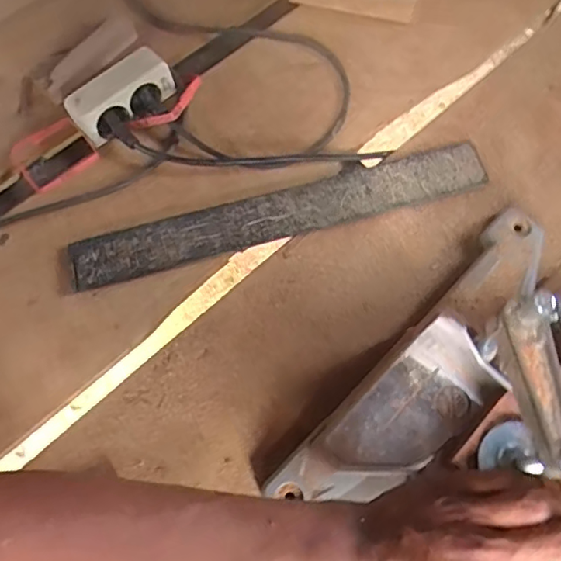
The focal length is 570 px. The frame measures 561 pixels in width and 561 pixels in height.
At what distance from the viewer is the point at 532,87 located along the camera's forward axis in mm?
607

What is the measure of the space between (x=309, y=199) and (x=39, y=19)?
401 mm

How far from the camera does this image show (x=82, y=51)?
0.61 m

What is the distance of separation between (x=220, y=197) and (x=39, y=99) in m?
0.23

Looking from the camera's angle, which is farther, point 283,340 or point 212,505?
point 283,340

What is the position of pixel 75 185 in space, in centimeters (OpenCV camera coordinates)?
(-20.3, -9.4, 56.0)

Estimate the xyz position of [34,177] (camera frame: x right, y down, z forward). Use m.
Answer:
(-0.261, -0.109, 0.600)

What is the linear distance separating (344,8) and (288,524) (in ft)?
1.74

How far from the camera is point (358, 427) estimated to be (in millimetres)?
412

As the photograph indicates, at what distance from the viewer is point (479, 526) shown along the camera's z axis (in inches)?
12.93

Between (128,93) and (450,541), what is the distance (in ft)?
1.60

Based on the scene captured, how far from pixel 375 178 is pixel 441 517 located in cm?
32.4

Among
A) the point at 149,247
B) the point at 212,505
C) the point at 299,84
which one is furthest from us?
the point at 299,84

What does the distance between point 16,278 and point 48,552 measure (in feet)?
1.10

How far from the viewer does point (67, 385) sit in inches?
19.72

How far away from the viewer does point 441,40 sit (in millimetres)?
621

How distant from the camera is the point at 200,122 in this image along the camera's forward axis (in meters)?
0.58

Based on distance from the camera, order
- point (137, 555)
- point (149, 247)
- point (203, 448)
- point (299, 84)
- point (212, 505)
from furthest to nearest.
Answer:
point (299, 84)
point (149, 247)
point (203, 448)
point (212, 505)
point (137, 555)

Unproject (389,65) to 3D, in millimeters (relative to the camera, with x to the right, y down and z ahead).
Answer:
(119, -236, 620)

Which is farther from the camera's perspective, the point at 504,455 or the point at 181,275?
the point at 181,275

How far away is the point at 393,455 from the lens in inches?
15.99

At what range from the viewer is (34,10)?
0.66 metres
